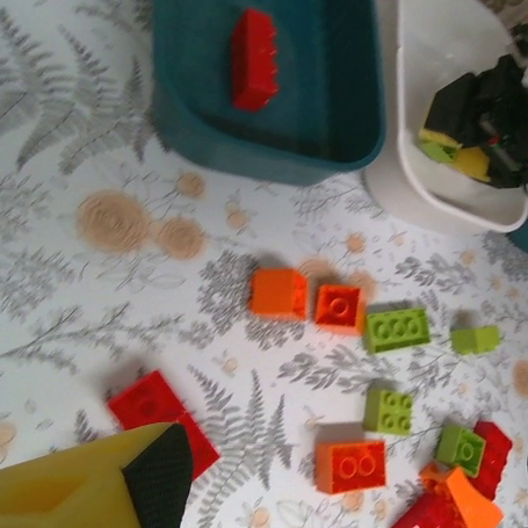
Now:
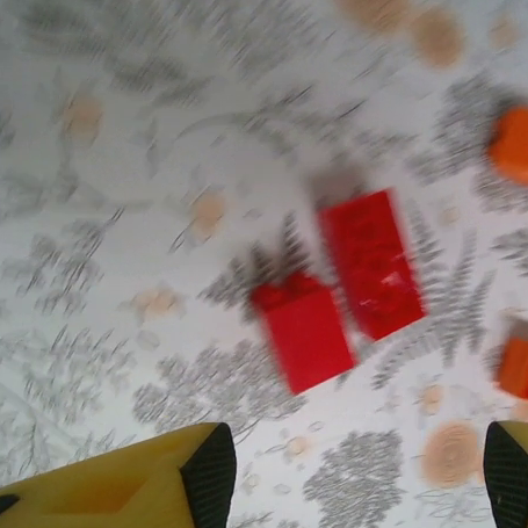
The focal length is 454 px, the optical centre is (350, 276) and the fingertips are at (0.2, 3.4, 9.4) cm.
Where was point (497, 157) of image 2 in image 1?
[255, 310]
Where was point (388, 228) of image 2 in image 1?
[167, 399]
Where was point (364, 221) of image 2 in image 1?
[143, 401]
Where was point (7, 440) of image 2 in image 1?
out of view
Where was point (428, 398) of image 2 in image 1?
[256, 522]
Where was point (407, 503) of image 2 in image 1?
out of view
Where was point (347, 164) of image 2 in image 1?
[126, 355]
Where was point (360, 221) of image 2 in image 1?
[138, 402]
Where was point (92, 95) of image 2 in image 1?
out of view
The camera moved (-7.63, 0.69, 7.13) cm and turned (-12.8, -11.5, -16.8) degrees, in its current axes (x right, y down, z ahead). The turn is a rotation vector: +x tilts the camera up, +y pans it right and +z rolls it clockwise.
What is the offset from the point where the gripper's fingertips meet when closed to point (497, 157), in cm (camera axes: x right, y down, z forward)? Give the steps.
In image 1: (255, 310)
Lens distortion: small
With the camera's turn undone = (255, 310) rotated by (12.8, 11.5, 16.8) degrees = (355, 194)
Disparity in x = 355 − 497 = -142 px
Pixels from centre = 355 − 350 = 5 px
Depth = (focal length × move right − pixels from centre × move ahead) ÷ disparity = (454 × (-7.63) − 5 × 7.13) ÷ (-142) = (-3464.02 − 35.65) ÷ (-142) = -3499.67 ÷ (-142) = 24.6 cm
Right of the camera = (x − centre x) × depth ÷ focal length = (497 − 350) × 24.6 ÷ 454 = 8.0 cm
Down from the camera = (y − centre y) × depth ÷ focal length = (157 − 276) × 24.6 ÷ 454 = -6.4 cm
Offset = (right, down, depth) − fingertips = (8.0, -6.4, 24.6) − (0.2, 3.4, 9.4) = (7.8, -9.8, 15.2) cm
Between the fingers? no
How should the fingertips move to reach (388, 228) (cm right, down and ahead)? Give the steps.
In image 1: (167, 399)
Lens distortion: small
With the camera's turn undone = (167, 399) rotated by (12.8, 11.5, 16.8) degrees = (257, 251)
Disparity in x = 257 − 388 = -131 px
Pixels from centre = 257 − 350 = -93 px
Depth = (focal length × move right − pixels from centre × move ahead) ÷ disparity = (454 × (-7.63) − (-93) × 7.13) ÷ (-131) = (-3464.02 − (-663.09)) ÷ (-131) = -2800.93 ÷ (-131) = 21.4 cm
Right of the camera = (x − centre x) × depth ÷ focal length = (388 − 350) × 21.4 ÷ 454 = 1.8 cm
Down from the camera = (y − centre y) × depth ÷ focal length = (228 − 276) × 21.4 ÷ 454 = -2.3 cm
Offset = (right, down, depth) − fingertips = (1.8, -2.3, 21.4) − (0.2, 3.4, 9.4) = (1.6, -5.7, 12.0) cm
Between the fingers? no
